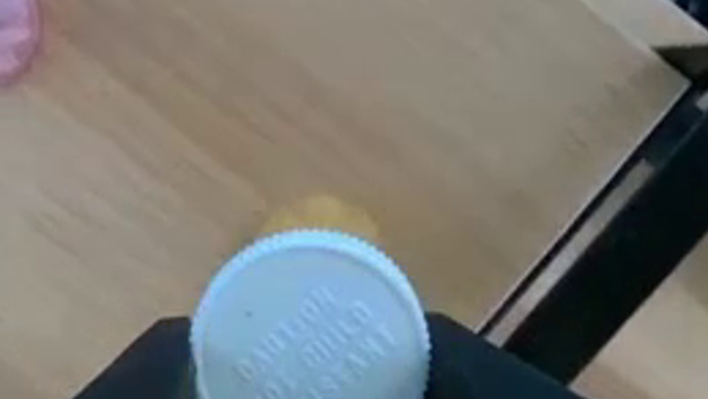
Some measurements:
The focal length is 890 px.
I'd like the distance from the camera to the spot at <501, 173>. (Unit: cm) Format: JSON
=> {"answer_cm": 16.0}
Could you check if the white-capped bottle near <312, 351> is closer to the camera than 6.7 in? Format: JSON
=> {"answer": true}
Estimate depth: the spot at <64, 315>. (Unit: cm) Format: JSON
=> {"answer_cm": 16.0}
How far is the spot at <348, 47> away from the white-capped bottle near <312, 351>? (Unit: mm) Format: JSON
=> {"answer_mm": 72}
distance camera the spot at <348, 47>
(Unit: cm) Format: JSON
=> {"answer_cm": 15.6}
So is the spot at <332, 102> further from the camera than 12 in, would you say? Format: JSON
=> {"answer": false}
